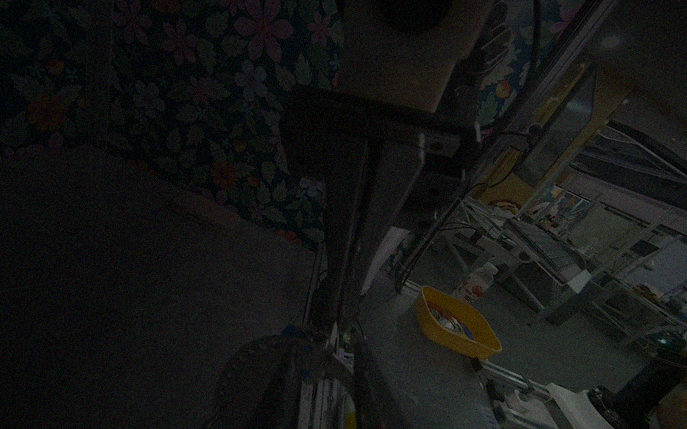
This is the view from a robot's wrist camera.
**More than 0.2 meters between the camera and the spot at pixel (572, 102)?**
yes

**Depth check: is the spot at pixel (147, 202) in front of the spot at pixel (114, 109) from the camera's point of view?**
yes

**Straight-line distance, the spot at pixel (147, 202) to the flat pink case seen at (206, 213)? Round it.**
0.14 meters

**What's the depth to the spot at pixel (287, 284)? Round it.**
0.60 meters

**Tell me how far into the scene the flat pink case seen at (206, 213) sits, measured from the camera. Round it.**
0.62 meters

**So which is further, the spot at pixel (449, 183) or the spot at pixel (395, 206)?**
the spot at pixel (449, 183)

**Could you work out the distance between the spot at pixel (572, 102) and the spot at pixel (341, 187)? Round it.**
0.63 meters

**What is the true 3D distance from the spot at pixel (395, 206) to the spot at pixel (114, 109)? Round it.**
0.91 meters

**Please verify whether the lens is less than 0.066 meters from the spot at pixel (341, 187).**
no

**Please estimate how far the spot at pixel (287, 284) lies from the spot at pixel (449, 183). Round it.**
0.53 meters

